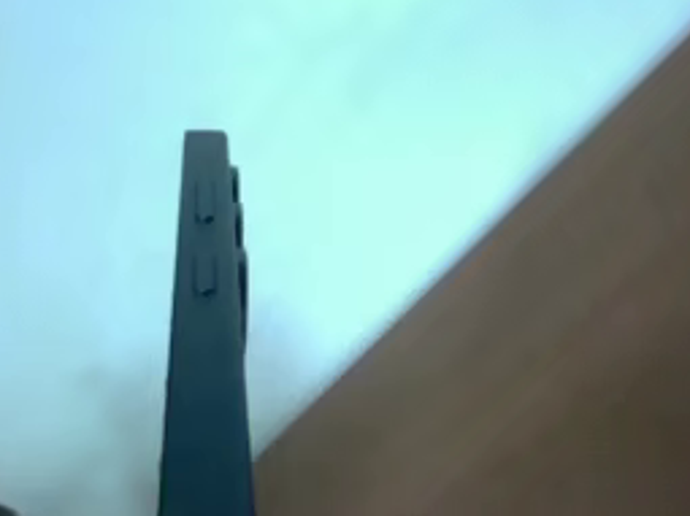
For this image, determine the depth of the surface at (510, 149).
Depth: 0.541 m.
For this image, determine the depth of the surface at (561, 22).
Depth: 0.477 m.
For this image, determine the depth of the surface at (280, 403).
Depth: 0.728 m.
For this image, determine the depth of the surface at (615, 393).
Depth: 0.429 m.
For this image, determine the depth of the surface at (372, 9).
Depth: 0.458 m.
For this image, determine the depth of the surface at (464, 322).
Depth: 0.546 m.
